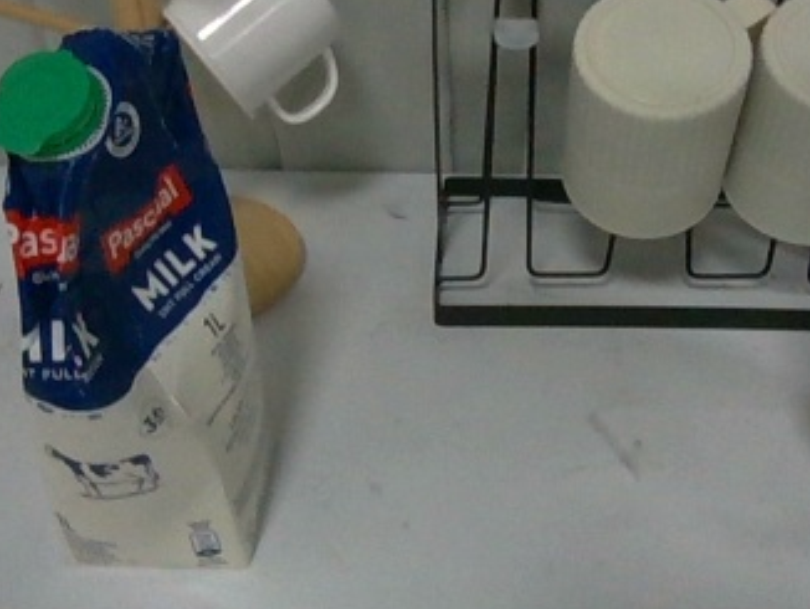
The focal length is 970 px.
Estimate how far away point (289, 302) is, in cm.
52.9
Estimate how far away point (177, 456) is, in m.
0.339
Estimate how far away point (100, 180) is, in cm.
29.2
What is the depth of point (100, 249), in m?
0.317
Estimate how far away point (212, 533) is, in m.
0.376
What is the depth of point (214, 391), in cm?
35.8
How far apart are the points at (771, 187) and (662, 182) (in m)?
0.054
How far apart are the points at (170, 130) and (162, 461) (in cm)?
11.5
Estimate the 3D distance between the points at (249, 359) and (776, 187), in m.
0.250
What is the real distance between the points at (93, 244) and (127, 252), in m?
0.023
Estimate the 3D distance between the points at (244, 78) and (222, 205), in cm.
12.0
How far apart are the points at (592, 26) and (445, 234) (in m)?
0.178
